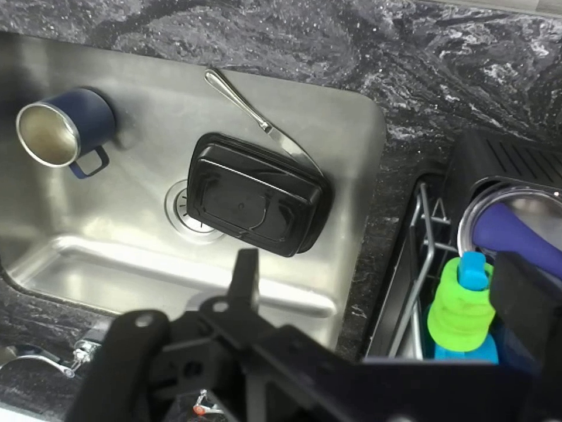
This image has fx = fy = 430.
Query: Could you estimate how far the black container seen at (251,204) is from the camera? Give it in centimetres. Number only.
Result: 64.8
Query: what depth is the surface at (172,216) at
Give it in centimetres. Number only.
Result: 73.3
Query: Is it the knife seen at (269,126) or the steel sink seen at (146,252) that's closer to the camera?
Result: knife
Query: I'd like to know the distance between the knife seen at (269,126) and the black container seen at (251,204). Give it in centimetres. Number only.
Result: 11.9
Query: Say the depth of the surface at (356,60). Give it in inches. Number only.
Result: 16.2
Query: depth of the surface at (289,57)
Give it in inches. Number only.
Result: 16.9
